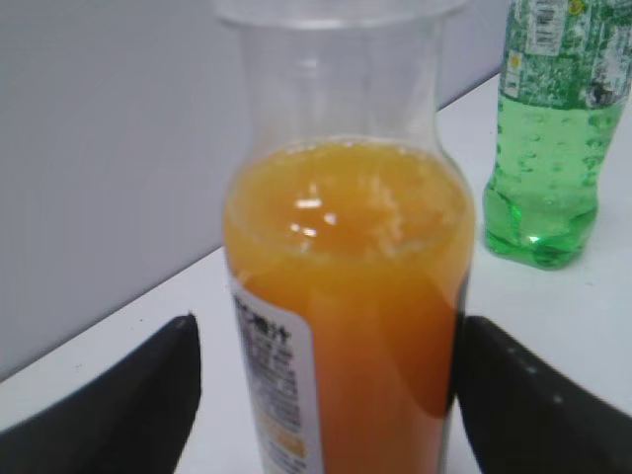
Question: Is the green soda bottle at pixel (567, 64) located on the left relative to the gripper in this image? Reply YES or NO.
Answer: NO

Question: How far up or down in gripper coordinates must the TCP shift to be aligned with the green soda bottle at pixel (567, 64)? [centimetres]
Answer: up 6.2

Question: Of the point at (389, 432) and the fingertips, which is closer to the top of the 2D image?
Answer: the fingertips

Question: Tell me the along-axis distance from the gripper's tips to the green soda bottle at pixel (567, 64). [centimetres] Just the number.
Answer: 13.2

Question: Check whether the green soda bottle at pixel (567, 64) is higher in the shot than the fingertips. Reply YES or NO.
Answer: YES

